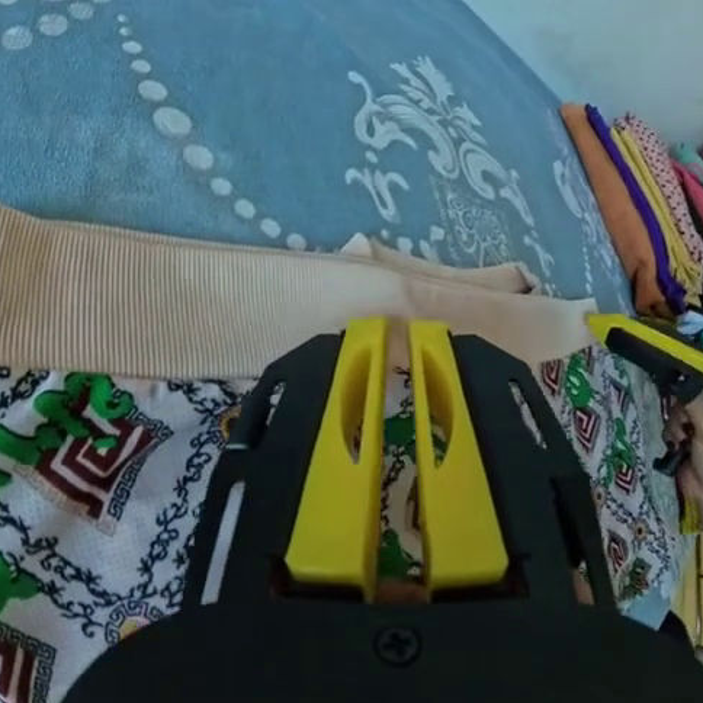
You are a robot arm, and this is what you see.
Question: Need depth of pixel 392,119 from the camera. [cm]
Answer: I'd estimate 34.7 cm.

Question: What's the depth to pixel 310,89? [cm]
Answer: Estimated at 28.9 cm.

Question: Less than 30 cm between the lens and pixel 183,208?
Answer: Yes

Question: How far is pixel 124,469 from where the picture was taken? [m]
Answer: It's roughly 0.149 m from the lens.

